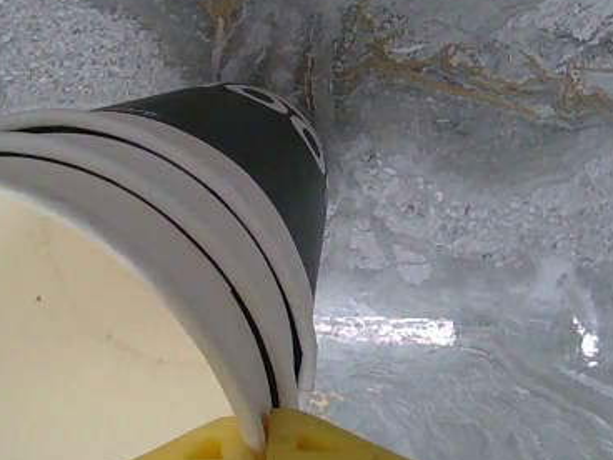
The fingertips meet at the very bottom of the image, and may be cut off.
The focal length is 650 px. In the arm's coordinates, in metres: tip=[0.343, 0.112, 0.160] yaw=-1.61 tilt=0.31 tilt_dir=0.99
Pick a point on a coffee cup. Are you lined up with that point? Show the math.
Coffee cup: pixel (17, 335)
Going straight down, the gripper lands at: (295, 359)
Offset right in the image: about -0.066 m
Offset up in the image: about -0.009 m (measured in the arm's xy plane; from this camera angle, the point appears above the landing spot)
Image right, in the arm's axes = (cos(yaw), sin(yaw)) = (cos(-1.61), sin(-1.61)) = (-0.039, -0.999)
Image up, in the arm's axes = (-sin(yaw), cos(yaw)) = (0.999, -0.039)
Move = offset right * image right + offset up * image up = -0.066 * (-0.039, -0.999) + (-0.009) * (0.999, -0.039) = (-0.006, 0.066) m
New position = tip + move = (0.343, 0.112) + (-0.006, 0.066) = (0.337, 0.178) m
Distance to move = sqrt((-0.006)^2 + 0.066^2) = 0.066 m
Lined up (within 0.02 m)? 0.066 >= 0.02, so no
